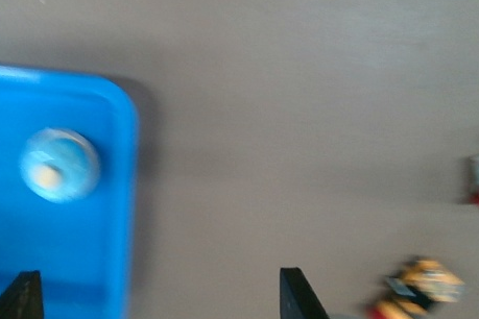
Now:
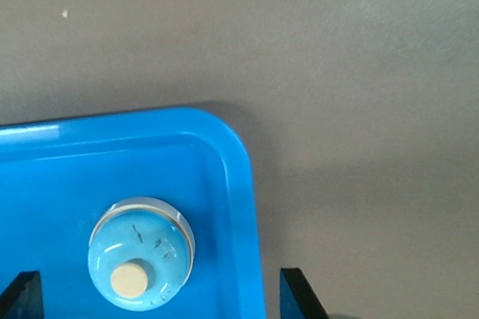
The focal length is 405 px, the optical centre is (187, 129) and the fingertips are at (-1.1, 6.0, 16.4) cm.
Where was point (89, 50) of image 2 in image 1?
[50, 25]
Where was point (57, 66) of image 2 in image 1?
[27, 30]
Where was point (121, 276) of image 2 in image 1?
[44, 175]
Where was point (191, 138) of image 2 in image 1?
[103, 98]
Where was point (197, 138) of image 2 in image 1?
[106, 99]
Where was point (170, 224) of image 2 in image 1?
[84, 152]
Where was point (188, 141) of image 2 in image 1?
[103, 100]
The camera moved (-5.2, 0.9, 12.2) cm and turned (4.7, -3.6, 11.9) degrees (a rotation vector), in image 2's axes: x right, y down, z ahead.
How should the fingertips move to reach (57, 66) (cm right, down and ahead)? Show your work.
Match in image 1: (27, 30)
Lens distortion: small
Corrected for the turn = (27, 30) rotated by (-4.7, 3.6, -11.9) degrees = (45, 97)
Disparity in y = 97 - 66 = 31 px
Pixels from centre = 97 - 129 = -32 px
Depth = (focal length * move down - pixels from centre * move ahead) / disparity = (405 * 0.9 - (-32) * 12.2) / 31 = (364.5 - (-390.4)) / 31 = 754.9 / 31 = 24.4 cm
Right of the camera = (x - centre x) * depth / focal length = (57 - 187) * 24.4 / 405 = -7.8 cm
Down from the camera = (y - centre y) * depth / focal length = (66 - 129) * 24.4 / 405 = -3.8 cm
Offset = (right, down, depth) - fingertips = (-7.8, -3.8, 24.4) - (-1.1, 6.0, 16.4) = (-6.7, -9.8, 8.0) cm
Between the fingers? no
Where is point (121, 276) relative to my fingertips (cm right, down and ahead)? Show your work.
Match in image 1: (44, 175)
Lens distortion: small
Corrected for the turn = (44, 175) rotated by (-4.7, 3.6, -11.9) degrees = (86, 234)
Disparity in y = 234 - 276 = -42 px
Pixels from centre = 234 - 129 = 105 px
Depth = (focal length * move down - pixels from centre * move ahead) / disparity = (405 * 0.9 - 105 * 12.2) / (-42) = (364.5 - 1281) / (-42) = -916.5 / (-42) = 21.8 cm
Right of the camera = (x - centre x) * depth / focal length = (121 - 187) * 21.8 / 405 = -3.6 cm
Down from the camera = (y - centre y) * depth / focal length = (276 - 129) * 21.8 / 405 = 7.9 cm
Offset = (right, down, depth) - fingertips = (-3.6, 7.9, 21.8) - (-1.1, 6.0, 16.4) = (-2.5, 1.9, 5.4) cm
Between the fingers? no
